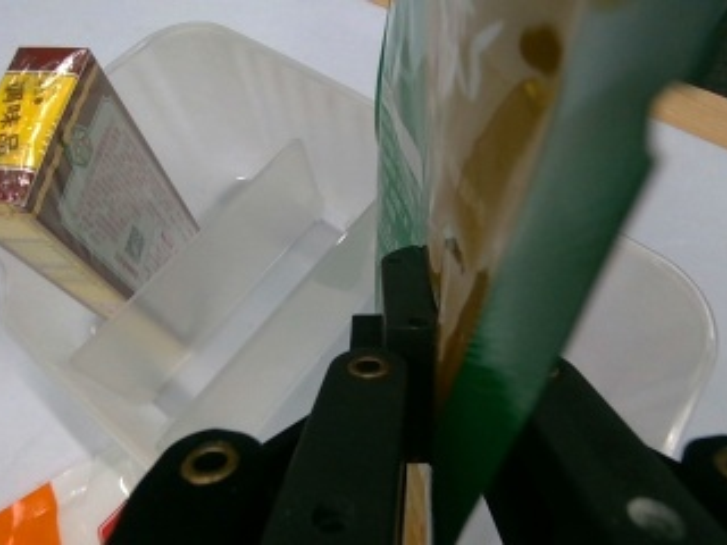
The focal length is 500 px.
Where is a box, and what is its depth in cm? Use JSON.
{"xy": [57, 187], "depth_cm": 13.9}
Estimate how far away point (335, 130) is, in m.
0.204
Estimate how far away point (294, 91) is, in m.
0.202
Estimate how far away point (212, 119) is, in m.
0.240
